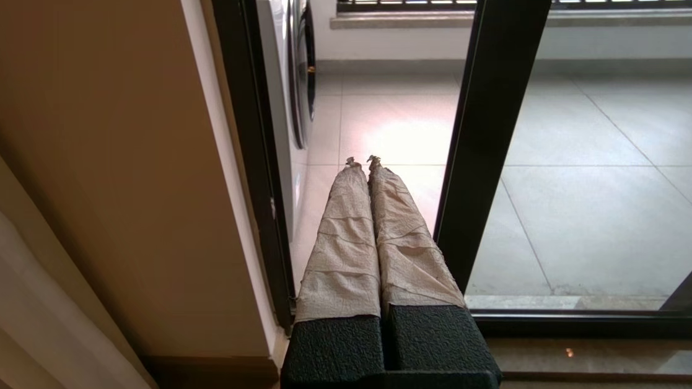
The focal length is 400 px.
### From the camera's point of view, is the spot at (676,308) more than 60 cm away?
yes

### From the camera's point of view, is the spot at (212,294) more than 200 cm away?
no

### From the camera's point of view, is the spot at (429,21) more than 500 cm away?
no

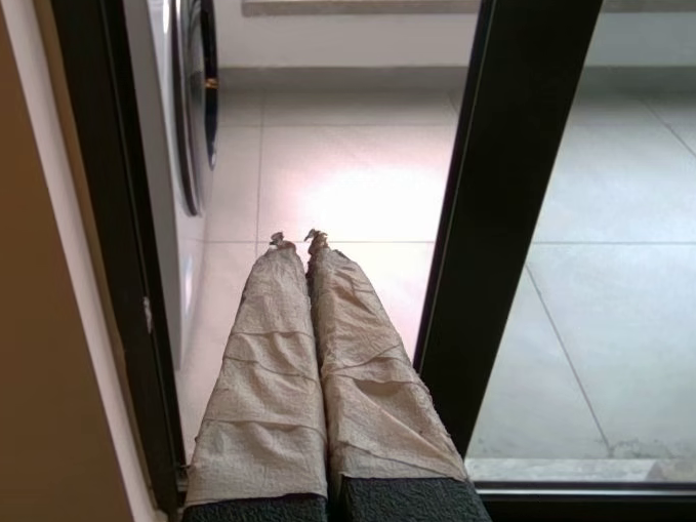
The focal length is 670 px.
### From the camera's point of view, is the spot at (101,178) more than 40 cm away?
yes

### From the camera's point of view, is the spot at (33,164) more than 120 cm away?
no

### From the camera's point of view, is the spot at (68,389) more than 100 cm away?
no

